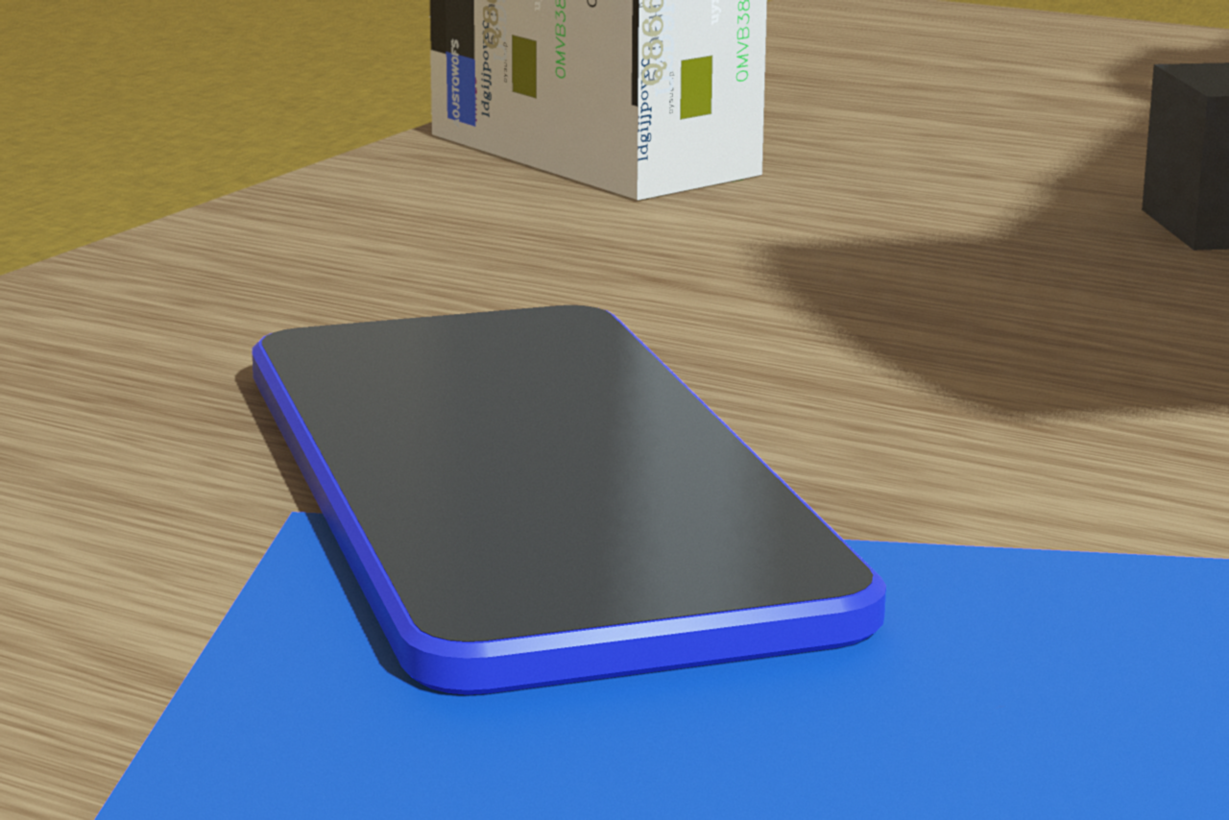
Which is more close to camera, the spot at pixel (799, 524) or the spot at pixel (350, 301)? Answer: The spot at pixel (799, 524)
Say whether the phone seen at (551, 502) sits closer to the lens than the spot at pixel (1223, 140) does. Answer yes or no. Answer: Yes
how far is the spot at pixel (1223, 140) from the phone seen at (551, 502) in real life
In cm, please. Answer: 23.9 centimeters
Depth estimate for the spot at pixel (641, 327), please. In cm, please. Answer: 51.3 centimeters
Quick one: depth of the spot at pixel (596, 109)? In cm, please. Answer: 61.4 centimeters
